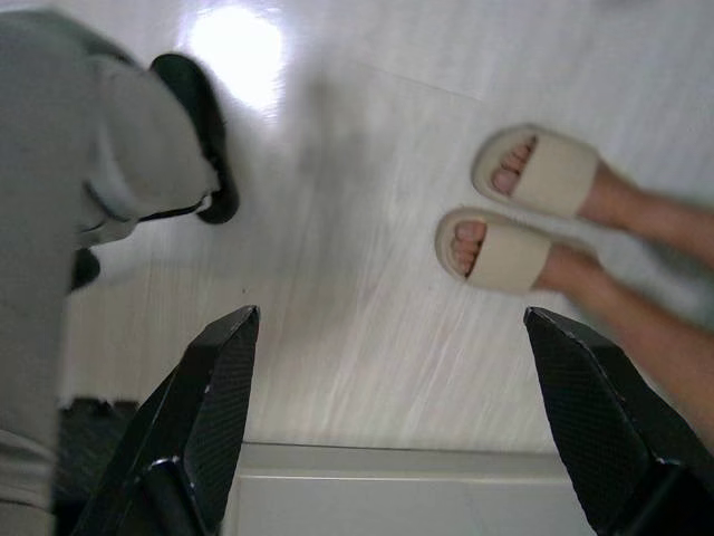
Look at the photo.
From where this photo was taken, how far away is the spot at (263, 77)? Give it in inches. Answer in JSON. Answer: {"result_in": 21.8}
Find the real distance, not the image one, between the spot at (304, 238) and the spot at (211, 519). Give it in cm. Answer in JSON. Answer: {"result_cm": 56.9}
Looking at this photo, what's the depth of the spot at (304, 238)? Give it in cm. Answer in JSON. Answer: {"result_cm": 64.0}
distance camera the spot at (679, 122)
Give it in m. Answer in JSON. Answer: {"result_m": 0.652}
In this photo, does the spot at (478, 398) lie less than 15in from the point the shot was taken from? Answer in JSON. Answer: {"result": false}
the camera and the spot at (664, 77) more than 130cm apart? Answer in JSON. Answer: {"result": false}
